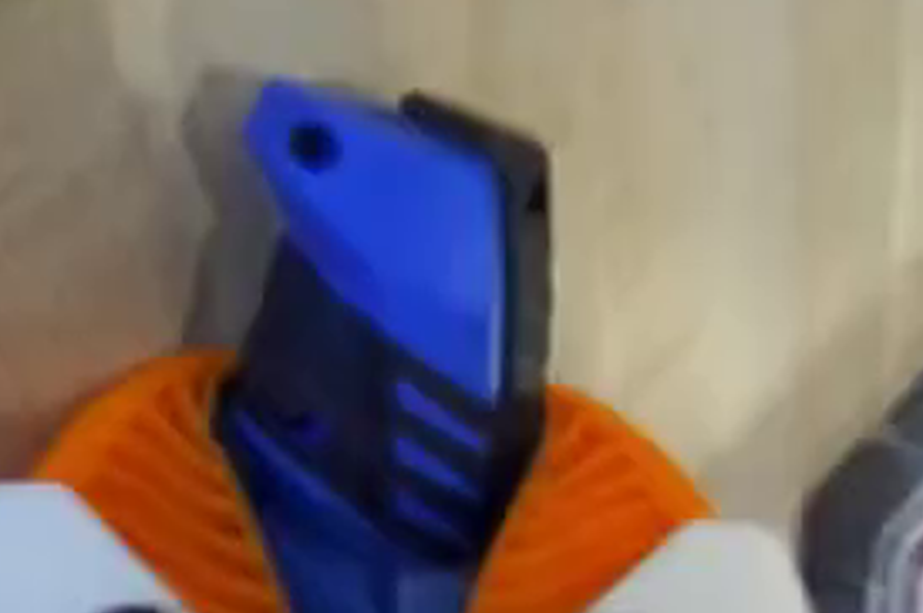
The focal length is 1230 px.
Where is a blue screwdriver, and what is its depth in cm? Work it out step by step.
Position in the image: (385, 335)
Opposite edges: (219, 412), (538, 439)
Apparent size = √((538 − 219)² + (439 − 412)²) = 320 px
Physical size ≈ 4.7 cm
Distance from the camera = focal length × physical size ÷ apparent size = 1230 × 4.7 ÷ 320 = 18.1 cm
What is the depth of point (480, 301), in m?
0.167
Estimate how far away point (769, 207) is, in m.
0.310
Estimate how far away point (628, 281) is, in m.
0.274
